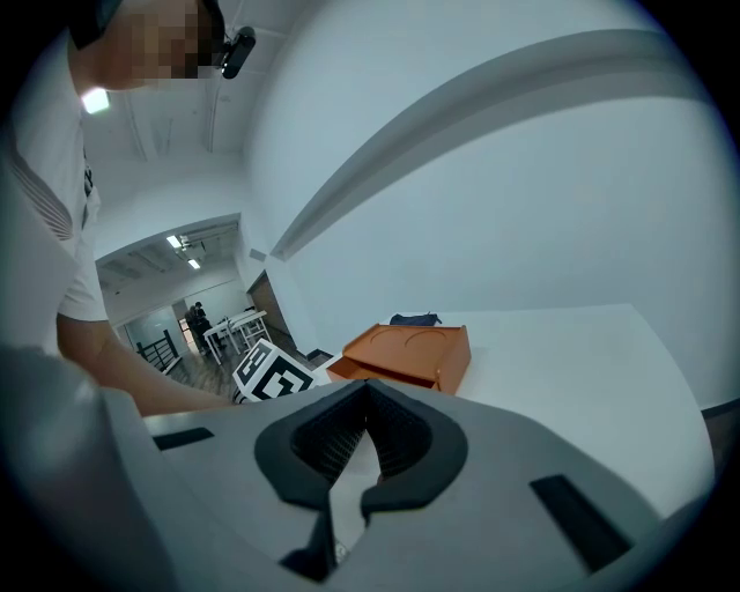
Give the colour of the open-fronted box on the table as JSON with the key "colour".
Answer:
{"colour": "orange-brown"}
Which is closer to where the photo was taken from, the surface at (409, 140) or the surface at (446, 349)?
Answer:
the surface at (446, 349)
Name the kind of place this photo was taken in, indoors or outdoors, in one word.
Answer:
Indoors
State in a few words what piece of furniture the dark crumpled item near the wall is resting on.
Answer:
On the white table
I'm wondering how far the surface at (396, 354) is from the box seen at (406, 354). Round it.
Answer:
1in
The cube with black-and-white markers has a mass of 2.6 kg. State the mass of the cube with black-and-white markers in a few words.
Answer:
2.6 kg
